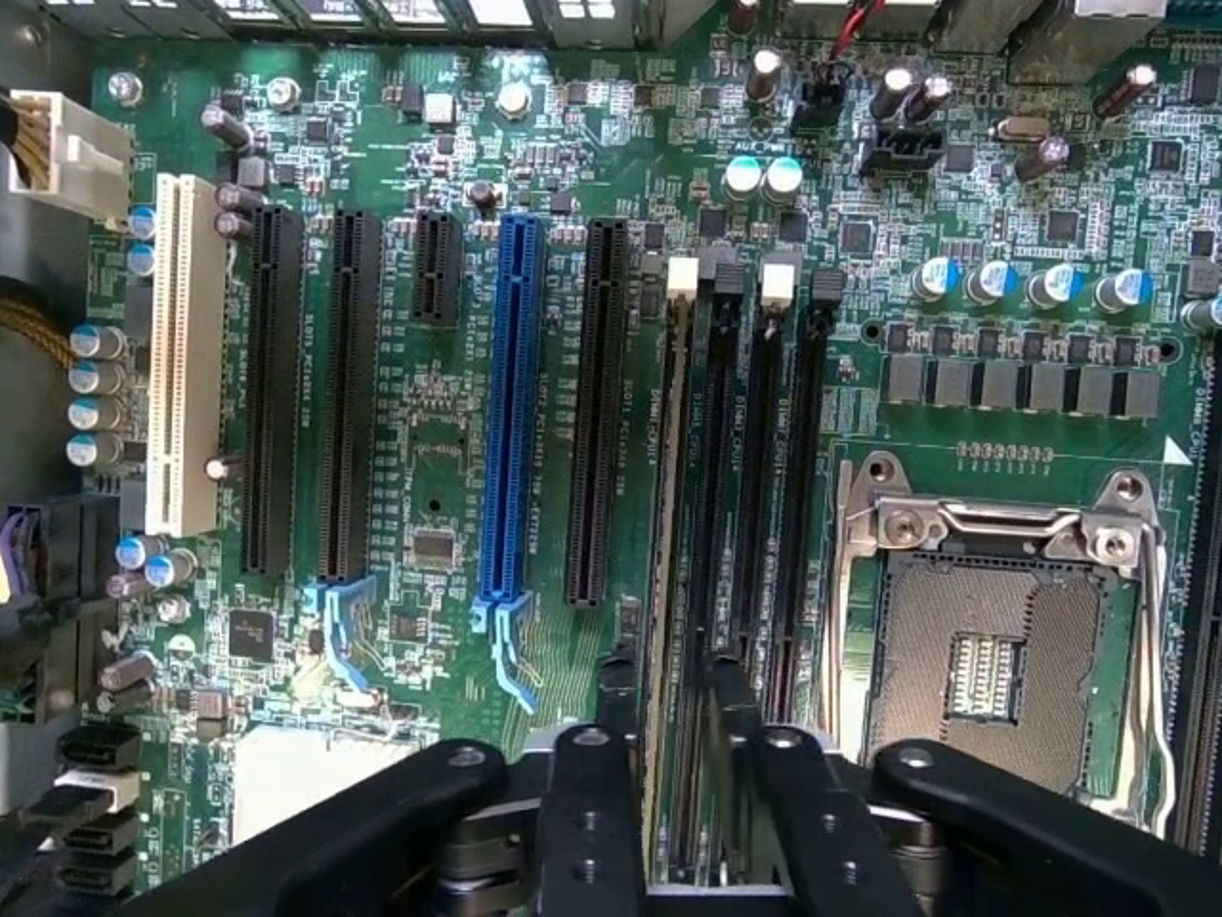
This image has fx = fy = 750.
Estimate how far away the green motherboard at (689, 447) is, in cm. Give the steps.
Physical size ≈ 22.1 cm
Edges: (275, 466), (1204, 424)
Size in the image = √((1204 - 275)² + (466 - 424)²) = 930 px
Distance = focal length × physical size / size in the image = 750 × 22.1 / 930 = 17.8 cm
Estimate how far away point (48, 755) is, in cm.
19.7
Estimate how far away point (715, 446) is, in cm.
17.7
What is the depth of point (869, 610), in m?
0.178
